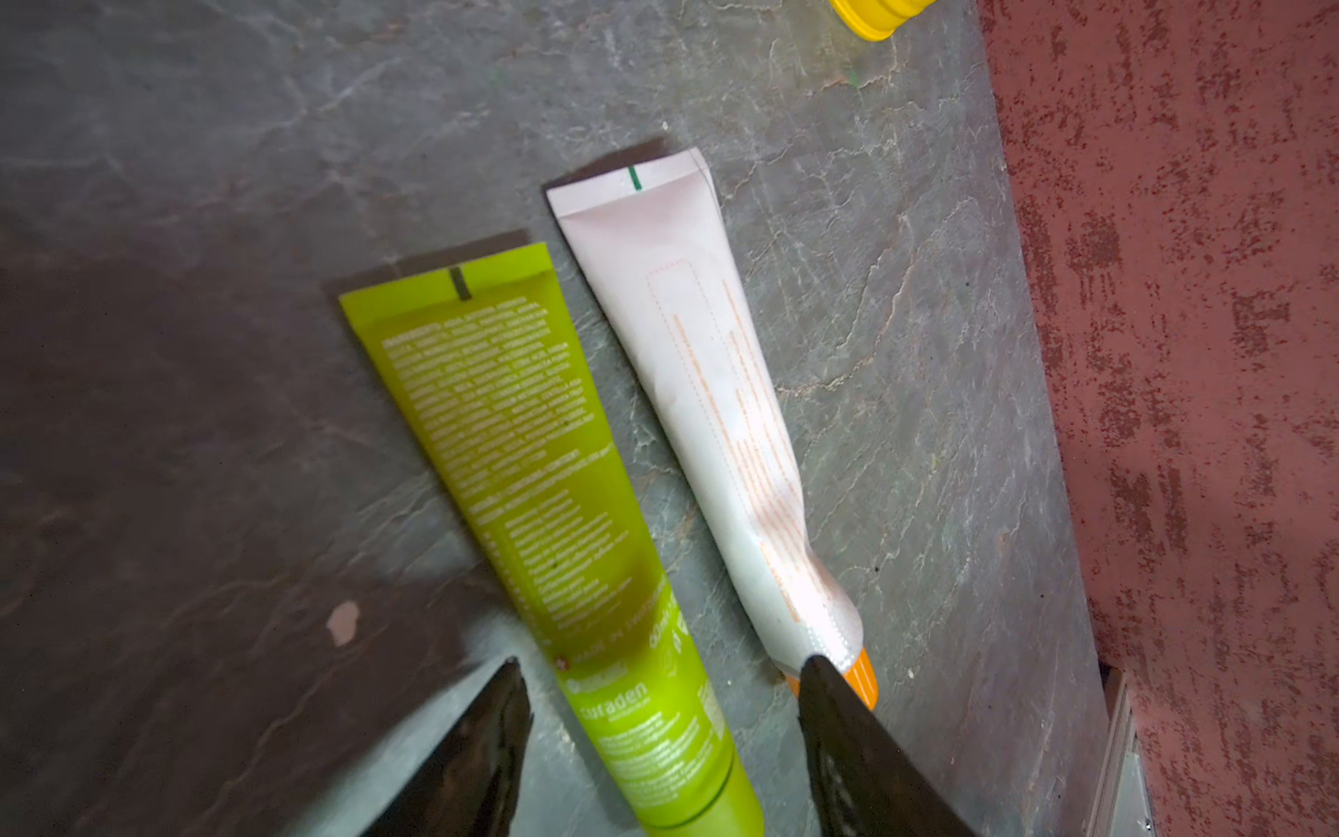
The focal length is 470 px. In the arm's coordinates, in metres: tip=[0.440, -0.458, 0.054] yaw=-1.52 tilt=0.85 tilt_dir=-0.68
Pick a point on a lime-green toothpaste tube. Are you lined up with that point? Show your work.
Lime-green toothpaste tube: at (523, 464)
Going straight down, the gripper lands at: (648, 671)
Gap right in the picture ≈ -0.025 m
Gap up in the picture ≈ 0.040 m
Picture right, in the arm's axes = (cos(yaw), sin(yaw)) = (cos(-1.52), sin(-1.52)) = (0.051, -0.999)
Picture up, in the arm's axes = (-sin(yaw), cos(yaw)) = (0.999, 0.051)
Move = gap right · picture right + gap up · picture up = -0.025 · (0.051, -0.999) + 0.040 · (0.999, 0.051) = (0.039, 0.027) m
Target = tip + move = (0.440, -0.458) + (0.039, 0.027) = (0.479, -0.431) m
Distance to move = √(0.039² + 0.027²) = 0.047 m
Lined up (within 0.02 m)? 0.047 ≥ 0.02, so no
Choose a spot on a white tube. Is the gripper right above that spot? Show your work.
White tube: at (716, 406)
Going straight down, the gripper lands at: (648, 671)
Gap right in the picture ≈ 0.027 m
Gap up in the picture ≈ 0.057 m
Picture right, in the arm's axes = (cos(yaw), sin(yaw)) = (cos(-1.52), sin(-1.52)) = (0.051, -0.999)
Picture up, in the arm's axes = (-sin(yaw), cos(yaw)) = (0.999, 0.051)
Move = gap right · picture right + gap up · picture up = 0.027 · (0.051, -0.999) + 0.057 · (0.999, 0.051) = (0.058, -0.024) m
Target = tip + move = (0.440, -0.458) + (0.058, -0.024) = (0.498, -0.482) m
Distance to move = √(0.058² + (-0.024)²) = 0.063 m
Lined up (within 0.02 m)? 0.063 ≥ 0.02, so no
